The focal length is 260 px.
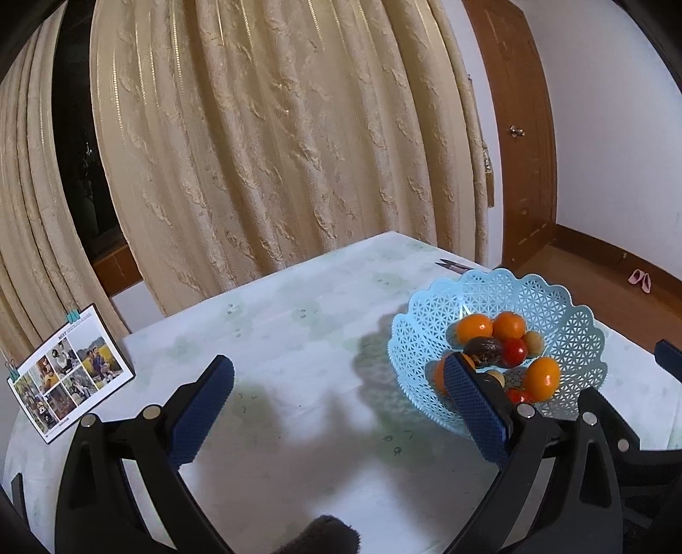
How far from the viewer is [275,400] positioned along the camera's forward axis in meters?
0.252

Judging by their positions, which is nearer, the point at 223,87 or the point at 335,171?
the point at 223,87

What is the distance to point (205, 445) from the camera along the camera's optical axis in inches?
8.13

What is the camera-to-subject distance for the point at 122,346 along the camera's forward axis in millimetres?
366

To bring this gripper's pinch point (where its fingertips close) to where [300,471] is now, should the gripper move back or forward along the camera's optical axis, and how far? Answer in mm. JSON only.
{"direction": "forward", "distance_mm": 46}

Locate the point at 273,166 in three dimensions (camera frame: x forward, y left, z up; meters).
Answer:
(0.646, 0.175, 0.310)

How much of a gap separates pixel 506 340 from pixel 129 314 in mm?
897

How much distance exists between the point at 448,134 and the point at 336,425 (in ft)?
2.855

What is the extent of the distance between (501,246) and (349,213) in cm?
104.6

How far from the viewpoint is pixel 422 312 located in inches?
10.48

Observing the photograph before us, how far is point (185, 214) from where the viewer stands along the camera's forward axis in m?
0.528

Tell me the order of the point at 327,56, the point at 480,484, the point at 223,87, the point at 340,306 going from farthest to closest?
the point at 327,56, the point at 223,87, the point at 340,306, the point at 480,484

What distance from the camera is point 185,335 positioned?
39.2 centimetres

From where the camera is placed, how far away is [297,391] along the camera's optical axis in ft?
0.848

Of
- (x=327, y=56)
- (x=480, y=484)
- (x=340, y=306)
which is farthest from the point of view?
(x=327, y=56)

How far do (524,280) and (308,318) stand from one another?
288 millimetres

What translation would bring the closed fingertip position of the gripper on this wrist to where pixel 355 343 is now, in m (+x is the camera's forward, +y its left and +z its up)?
(0.174, -0.020, -0.038)

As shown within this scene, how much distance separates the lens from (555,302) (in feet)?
0.690

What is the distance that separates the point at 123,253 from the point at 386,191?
0.795 m

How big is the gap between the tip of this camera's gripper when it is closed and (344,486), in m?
0.129

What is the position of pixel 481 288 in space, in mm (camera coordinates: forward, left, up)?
(273, -166, -8)

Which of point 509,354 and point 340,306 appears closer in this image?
point 509,354

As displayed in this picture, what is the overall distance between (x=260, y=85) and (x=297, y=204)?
0.355 metres

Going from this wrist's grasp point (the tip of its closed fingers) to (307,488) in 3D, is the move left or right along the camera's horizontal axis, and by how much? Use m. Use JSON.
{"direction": "left", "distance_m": 0.025}

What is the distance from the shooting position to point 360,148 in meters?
0.701

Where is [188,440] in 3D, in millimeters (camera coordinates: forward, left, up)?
(62, 48, -51)

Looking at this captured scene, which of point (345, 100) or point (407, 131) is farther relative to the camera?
point (407, 131)
